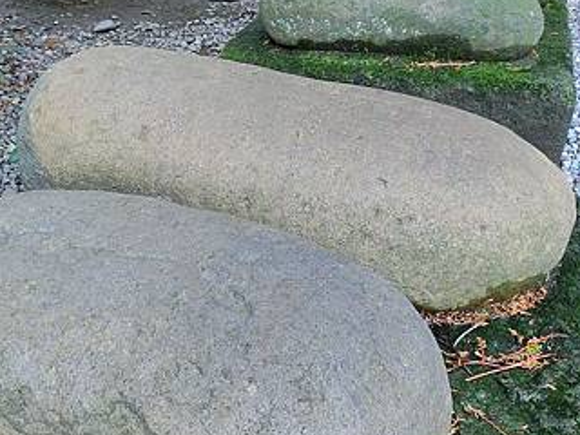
The distance from the moss-covered stone platform @ x=452, y=84 to the point at x=414, y=167 is 63 centimeters.
In this image, the depth of the moss-covered stone platform @ x=452, y=84 is roughly 283 centimeters.
From the viewpoint of this photo, the point at x=227, y=140 is 240 centimeters away.
From the look of it, the point at x=414, y=167 is 229 centimeters from the camera.
distance from the point at x=292, y=347 to the point at x=8, y=363 is roughly 57 centimeters
The depth of the point at x=292, y=347 is 192 centimeters.
The point at x=8, y=363 lies at roughly 198 centimeters from the camera.
